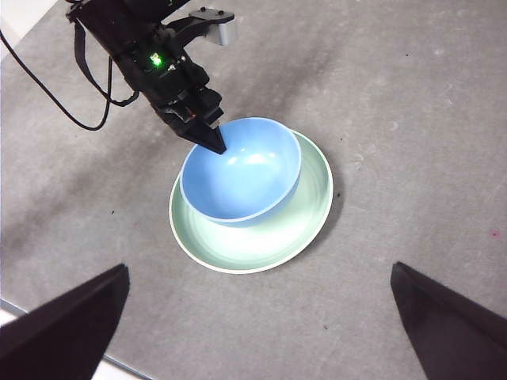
Estimate how much forward motion is left before the fingertips come level with the blue bowl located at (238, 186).
(a) 30 centimetres
(b) 84 centimetres
(c) 60 centimetres
(d) 42 centimetres
a

Right or left: which way to slide the gripper toward the blue bowl?
(a) left
(b) right
a

Is the green plate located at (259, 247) less than 70 centimetres from where the fingers end?
(a) Yes
(b) No
a

